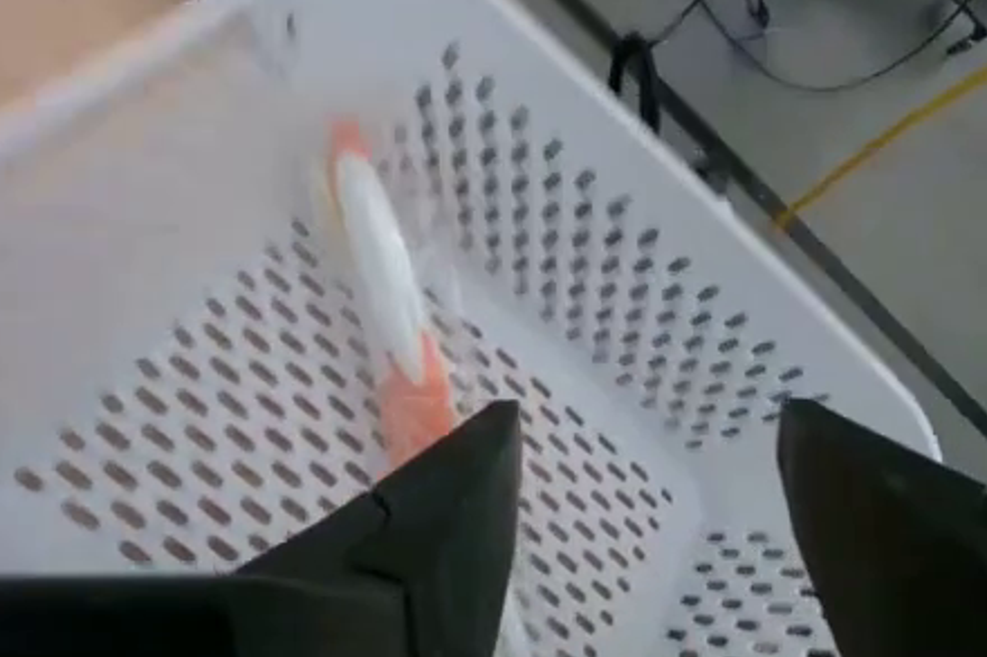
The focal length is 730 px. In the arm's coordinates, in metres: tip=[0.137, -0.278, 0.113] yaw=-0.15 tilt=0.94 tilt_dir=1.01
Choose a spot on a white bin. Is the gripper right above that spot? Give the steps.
White bin: pixel (597, 279)
Spot straight below the gripper: (421, 530)
Error right in the image ≈ 0.028 m
Error up in the image ≈ 0.063 m
Image right, in the arm's axes = (cos(yaw), sin(yaw)) = (cos(-0.15), sin(-0.15)) = (0.989, -0.149)
Image up, in the arm's axes = (-sin(yaw), cos(yaw)) = (0.149, 0.989)
Move = error right × image right + error up × image up = 0.028 × (0.989, -0.149) + 0.063 × (0.149, 0.989) = (0.037, 0.058) m
Target = tip + move = (0.137, -0.278) + (0.037, 0.058) = (0.174, -0.220) m
Length of the move = √(0.037² + 0.058²) = 0.069 m
Lined up (within 0.02 m)? 0.069 ≥ 0.02, so no
